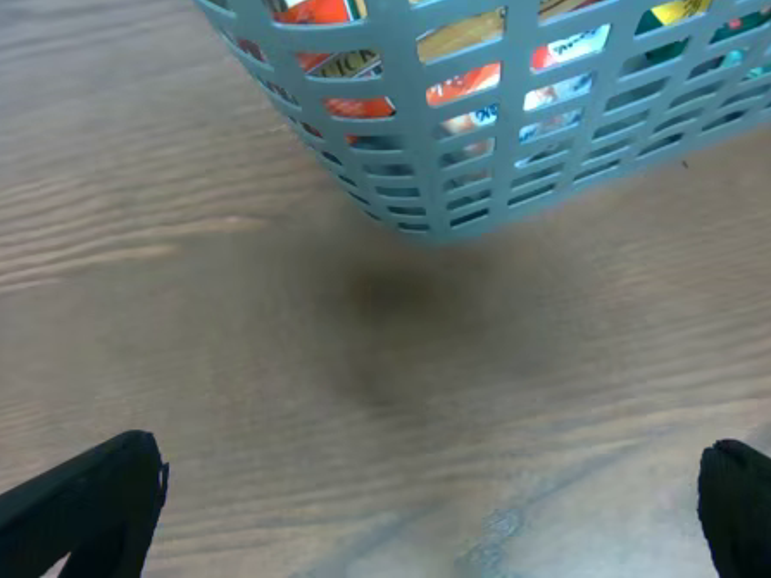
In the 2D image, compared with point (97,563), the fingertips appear higher.
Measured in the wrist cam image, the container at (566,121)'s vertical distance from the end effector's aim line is 26 millimeters up.
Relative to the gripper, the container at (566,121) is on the right.
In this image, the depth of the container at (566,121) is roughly 228 millimeters.
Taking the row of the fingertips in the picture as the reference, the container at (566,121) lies above it.
